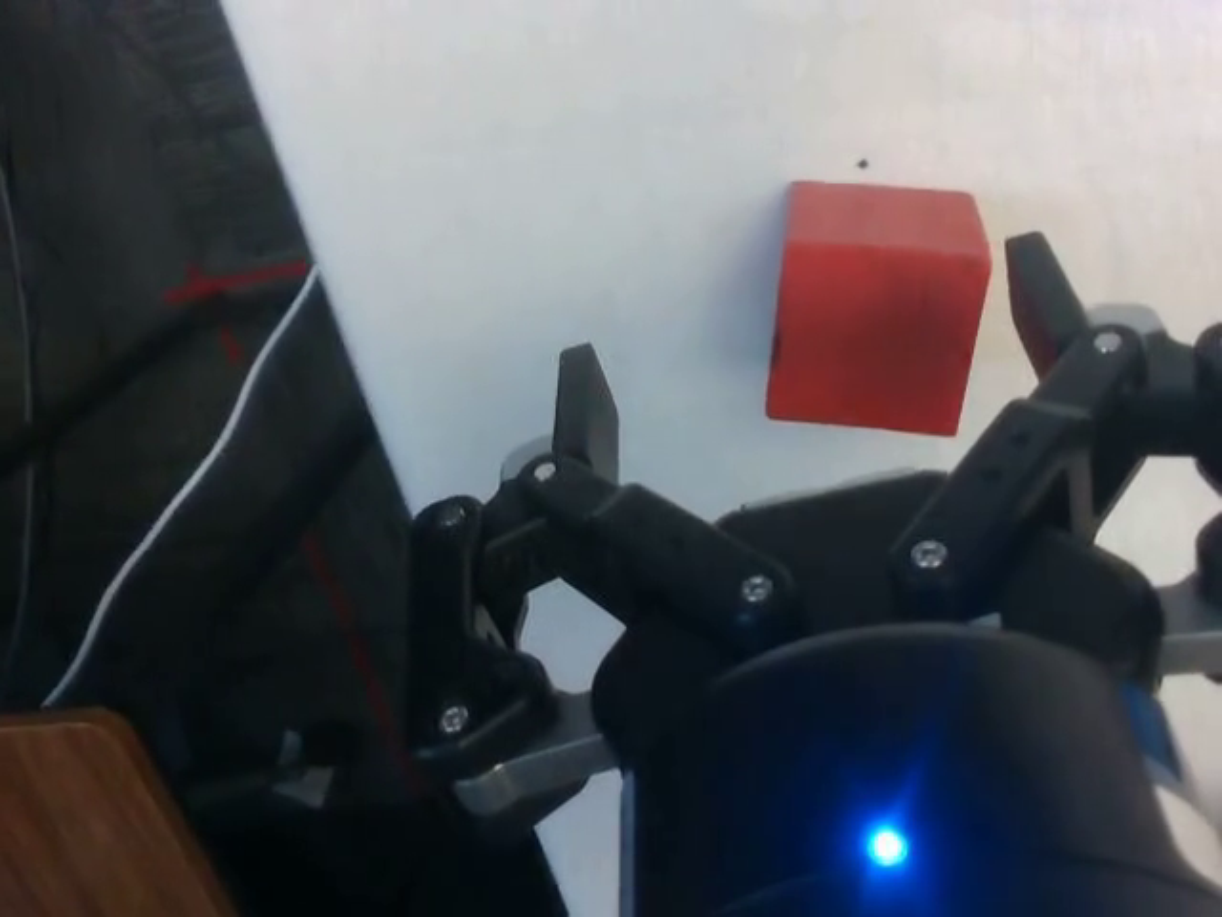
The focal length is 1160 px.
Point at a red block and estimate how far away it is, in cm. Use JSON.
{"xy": [879, 308], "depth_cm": 28.2}
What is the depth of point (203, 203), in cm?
124.2
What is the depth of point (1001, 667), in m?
0.115
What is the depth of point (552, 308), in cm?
35.2
